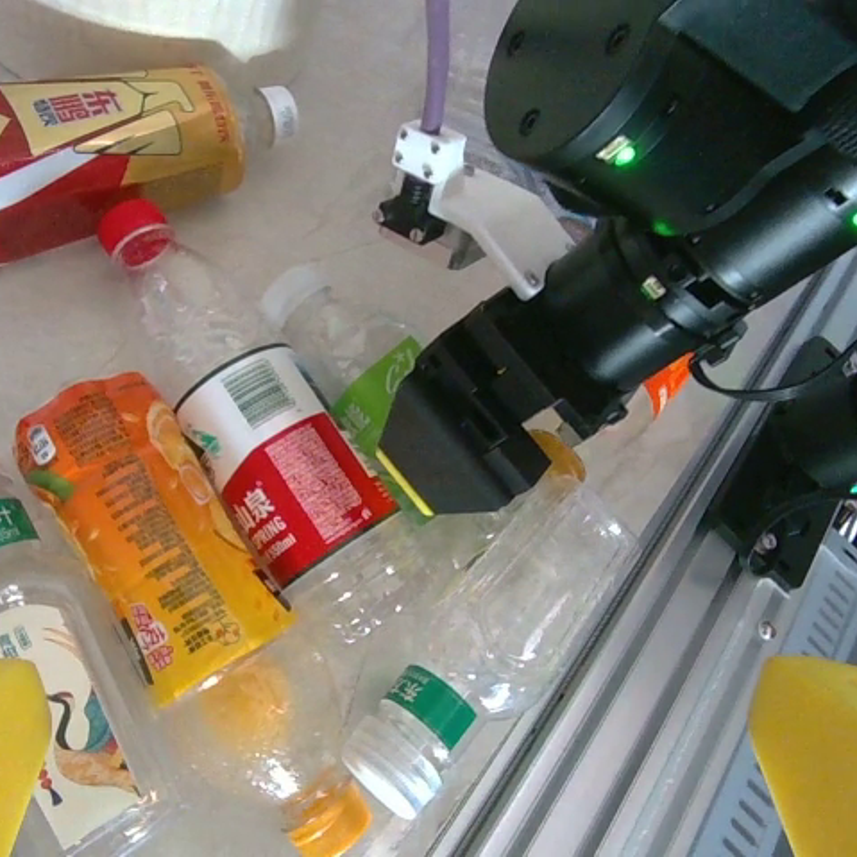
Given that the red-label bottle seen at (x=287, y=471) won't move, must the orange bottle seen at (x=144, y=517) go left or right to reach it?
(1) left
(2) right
(2)
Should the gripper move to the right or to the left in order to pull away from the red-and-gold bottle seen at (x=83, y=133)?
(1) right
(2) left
(1)
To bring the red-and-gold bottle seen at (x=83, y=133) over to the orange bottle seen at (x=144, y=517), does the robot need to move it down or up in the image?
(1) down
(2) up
(1)
